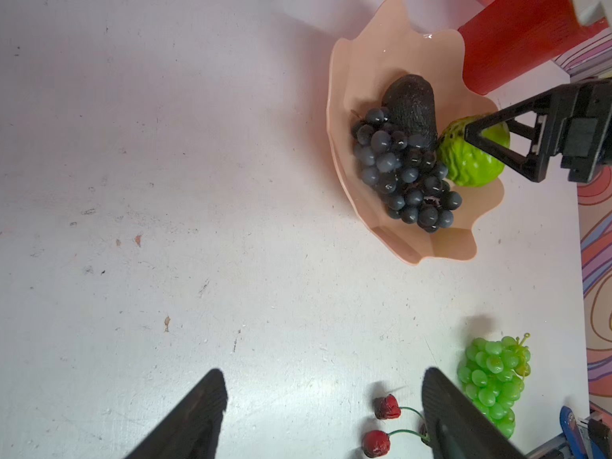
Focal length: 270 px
Query: Which side of the frame should the arm head for if it wants to touch the dark avocado near 410,98: right or left?
Result: right
Query: A scan reads the image's pixels row by row starting from the bottom. Which does it reach first, the lime-green round fruit near 476,167 or the dark avocado near 410,98?
Result: the lime-green round fruit
